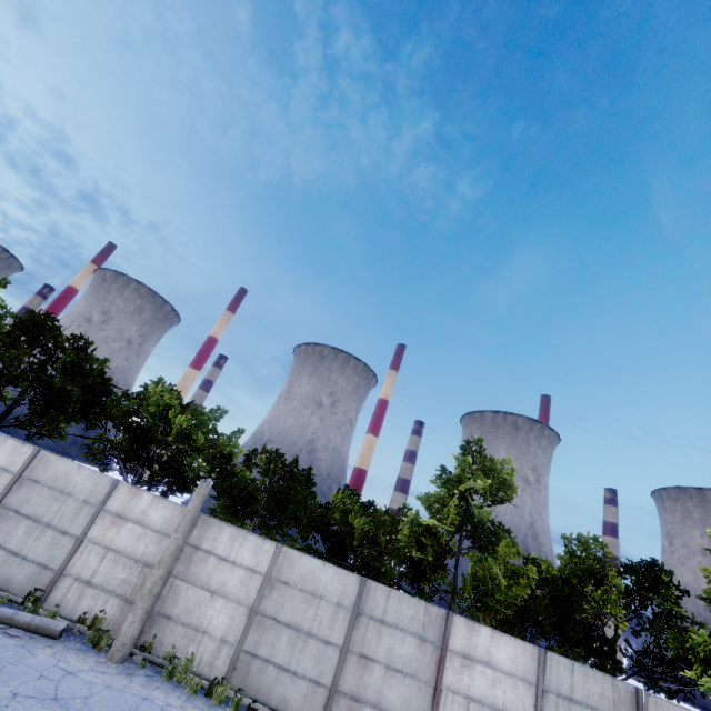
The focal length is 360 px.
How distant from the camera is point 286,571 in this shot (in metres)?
11.2

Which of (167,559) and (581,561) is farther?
(581,561)

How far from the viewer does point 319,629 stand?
10.6 meters

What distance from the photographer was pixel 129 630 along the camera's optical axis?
9.34 meters

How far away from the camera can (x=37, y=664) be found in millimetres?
7883

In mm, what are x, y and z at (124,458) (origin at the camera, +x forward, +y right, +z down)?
(20594, -13354, 5953)

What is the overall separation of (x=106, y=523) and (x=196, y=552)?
10.1 feet

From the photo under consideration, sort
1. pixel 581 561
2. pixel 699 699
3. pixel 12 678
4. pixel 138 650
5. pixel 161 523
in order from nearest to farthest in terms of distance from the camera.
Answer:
pixel 12 678, pixel 138 650, pixel 161 523, pixel 581 561, pixel 699 699

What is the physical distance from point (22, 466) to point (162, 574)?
6.44 meters

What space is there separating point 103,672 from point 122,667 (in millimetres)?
626

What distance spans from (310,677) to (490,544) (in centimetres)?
774

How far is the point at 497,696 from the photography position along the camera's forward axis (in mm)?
10336

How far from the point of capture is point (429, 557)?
14.1 meters

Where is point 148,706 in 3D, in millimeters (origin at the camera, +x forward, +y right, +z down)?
(7965, -4642, 7853)

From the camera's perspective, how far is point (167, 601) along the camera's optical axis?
34.8 ft

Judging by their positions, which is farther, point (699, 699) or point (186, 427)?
point (699, 699)

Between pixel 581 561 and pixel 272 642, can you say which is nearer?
pixel 272 642

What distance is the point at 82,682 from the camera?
25.9 feet

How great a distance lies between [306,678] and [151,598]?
16.0 ft

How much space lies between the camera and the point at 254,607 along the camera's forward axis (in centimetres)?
1068

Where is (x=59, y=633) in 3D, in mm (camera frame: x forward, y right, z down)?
(9086, -7567, 7113)

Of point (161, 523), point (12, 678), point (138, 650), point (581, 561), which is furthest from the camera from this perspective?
point (581, 561)

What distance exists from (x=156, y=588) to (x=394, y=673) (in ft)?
23.9
